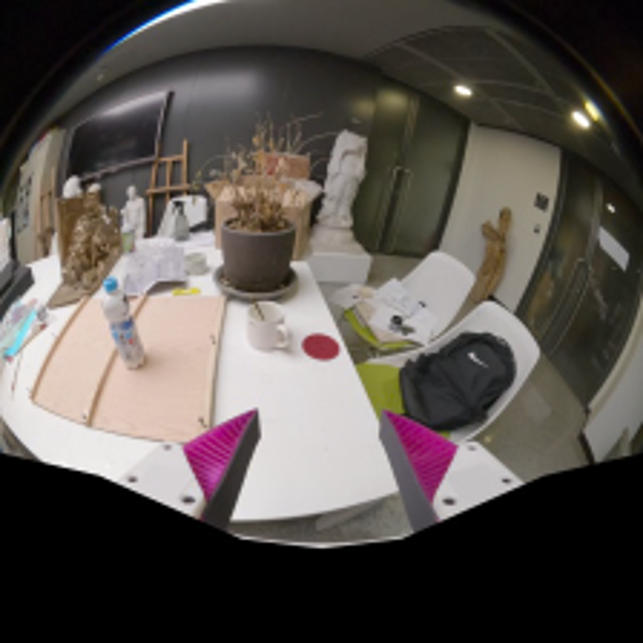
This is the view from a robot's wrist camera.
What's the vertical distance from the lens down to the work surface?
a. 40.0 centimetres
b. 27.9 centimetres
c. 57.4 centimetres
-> a.
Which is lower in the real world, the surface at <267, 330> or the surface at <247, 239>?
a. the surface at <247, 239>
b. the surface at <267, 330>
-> b.
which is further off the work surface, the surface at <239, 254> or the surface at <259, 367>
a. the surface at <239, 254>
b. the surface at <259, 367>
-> a.
